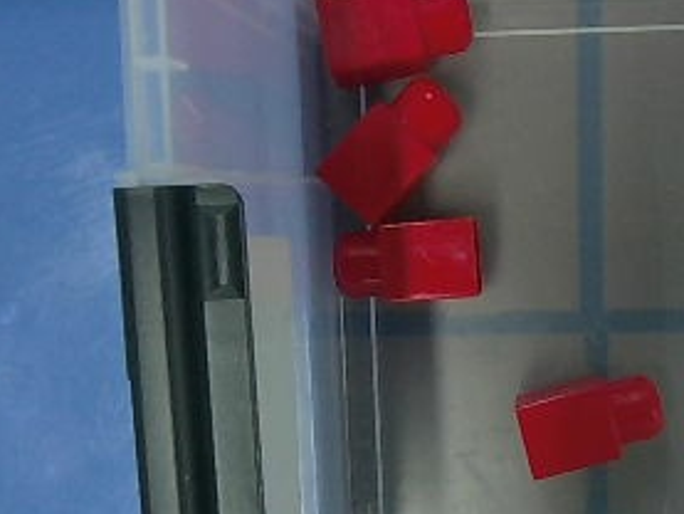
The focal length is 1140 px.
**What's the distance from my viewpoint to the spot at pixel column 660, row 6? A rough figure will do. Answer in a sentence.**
From where the picture was taken, the spot at pixel column 660, row 6 is about 18 inches away.

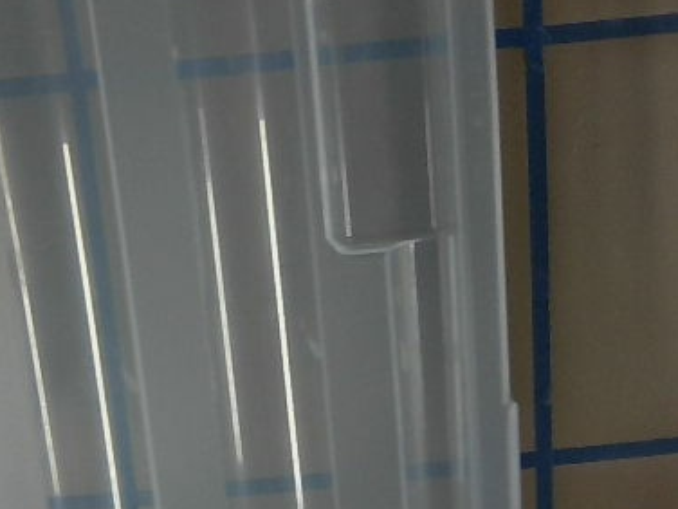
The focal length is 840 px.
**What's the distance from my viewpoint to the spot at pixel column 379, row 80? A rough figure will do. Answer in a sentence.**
From where the picture was taken, the spot at pixel column 379, row 80 is about 17 inches away.

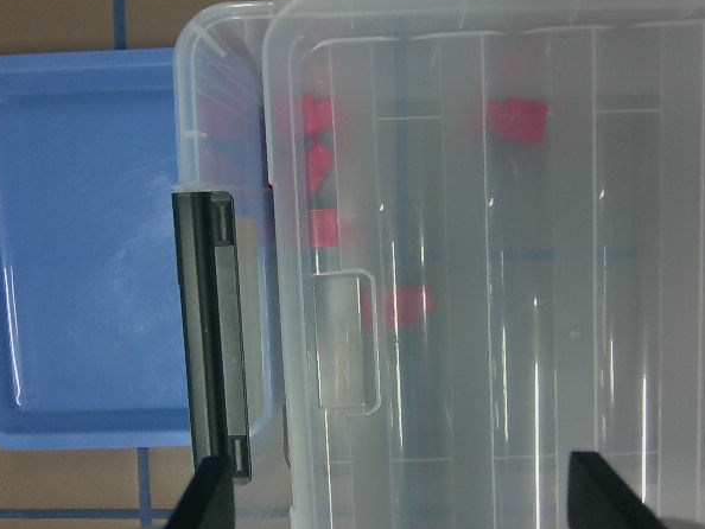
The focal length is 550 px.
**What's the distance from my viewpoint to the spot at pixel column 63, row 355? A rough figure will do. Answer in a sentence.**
From where the picture was taken, the spot at pixel column 63, row 355 is about 19 inches away.

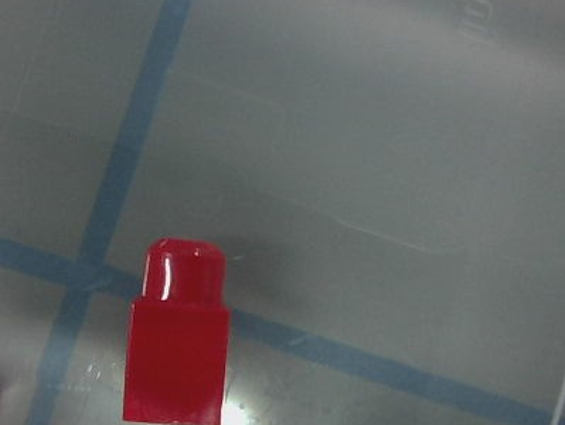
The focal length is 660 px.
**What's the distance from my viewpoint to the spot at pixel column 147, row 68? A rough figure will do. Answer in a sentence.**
From where the picture was taken, the spot at pixel column 147, row 68 is about 9 inches away.

